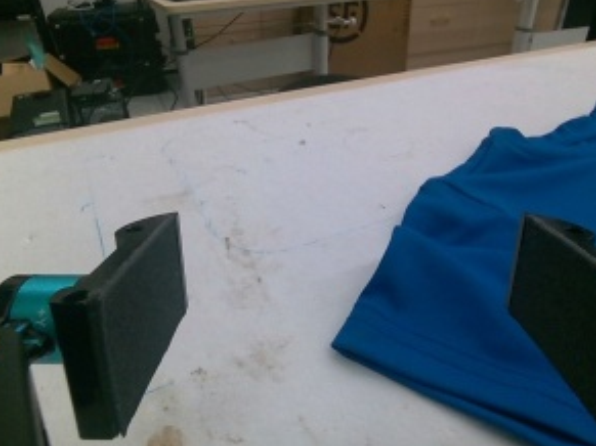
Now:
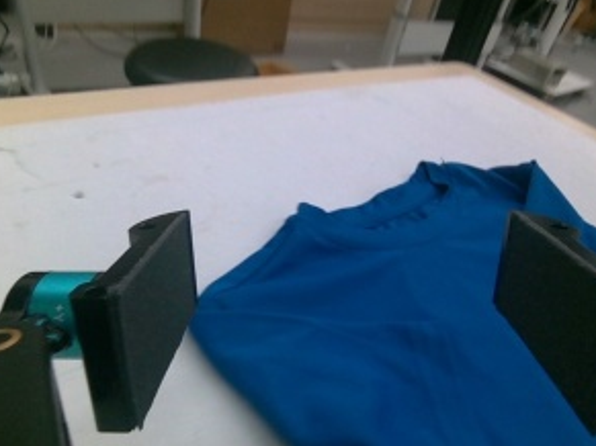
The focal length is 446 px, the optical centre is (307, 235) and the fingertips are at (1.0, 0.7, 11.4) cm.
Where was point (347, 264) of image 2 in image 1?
[549, 167]
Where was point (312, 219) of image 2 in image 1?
[507, 136]
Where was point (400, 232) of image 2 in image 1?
[594, 147]
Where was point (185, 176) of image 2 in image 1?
[381, 127]
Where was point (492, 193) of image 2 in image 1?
out of view
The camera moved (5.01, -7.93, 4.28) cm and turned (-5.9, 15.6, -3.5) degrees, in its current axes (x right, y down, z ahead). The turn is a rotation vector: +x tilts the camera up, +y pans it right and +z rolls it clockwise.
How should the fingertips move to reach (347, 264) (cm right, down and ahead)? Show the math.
In image 1: (549, 167)
Lens distortion: small
Without the rotation = (549, 167) rotated by (5.9, -15.6, 3.5) degrees = (416, 139)
Disparity in y = 139 - 264 = -125 px
Pixels from centre = 139 - 235 = -96 px
Depth = (focal length × move down - pixels from centre × move ahead) / disparity = (446 × (-7.93) - (-96) × 4.28) / (-125) = (-3536.78 - (-410.88)) / (-125) = -3125.9 / (-125) = 25.0 cm
Right of the camera = (x - centre x) × depth / focal length = (347 - 307) × 25.0 / 446 = 2.2 cm
Down from the camera = (y - centre y) × depth / focal length = (264 - 235) × 25.0 / 446 = 1.6 cm
Offset = (right, down, depth) - fingertips = (2.2, 1.6, 25.0) - (1.0, 0.7, 11.4) = (1.2, 0.9, 13.6) cm
If I closed now, would that point be between the fingertips? no
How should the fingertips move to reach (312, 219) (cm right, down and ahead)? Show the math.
In image 1: (507, 136)
Lens distortion: small
Without the rotation = (507, 136) rotated by (5.9, -15.6, 3.5) degrees = (384, 105)
Disparity in y = 105 - 219 = -114 px
Pixels from centre = 105 - 235 = -130 px
Depth = (focal length × move down - pixels from centre × move ahead) / disparity = (446 × (-7.93) - (-130) × 4.28) / (-114) = (-3536.78 - (-556.4)) / (-114) = -2980.38 / (-114) = 26.1 cm
Right of the camera = (x - centre x) × depth / focal length = (312 - 307) × 26.1 / 446 = 0.3 cm
Down from the camera = (y - centre y) × depth / focal length = (219 - 235) × 26.1 / 446 = -0.9 cm
Offset = (right, down, depth) - fingertips = (0.3, -0.9, 26.1) - (1.0, 0.7, 11.4) = (-0.7, -1.6, 14.7) cm
If I closed now, would that point be between the fingertips? no
